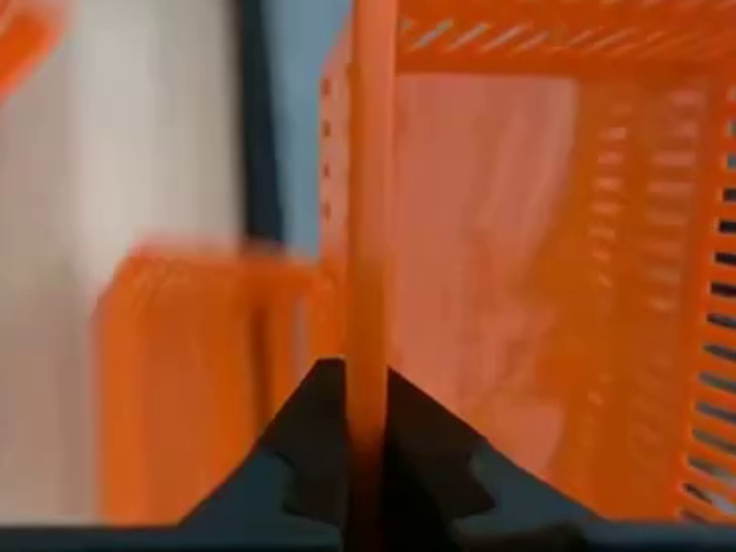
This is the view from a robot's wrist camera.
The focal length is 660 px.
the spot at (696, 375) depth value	0.221 m
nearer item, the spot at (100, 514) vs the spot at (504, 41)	the spot at (504, 41)
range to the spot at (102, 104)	0.332 m
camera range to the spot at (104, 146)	0.327 m
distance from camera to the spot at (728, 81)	0.218 m
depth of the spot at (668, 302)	0.226 m
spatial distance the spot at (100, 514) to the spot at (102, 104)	0.208 m
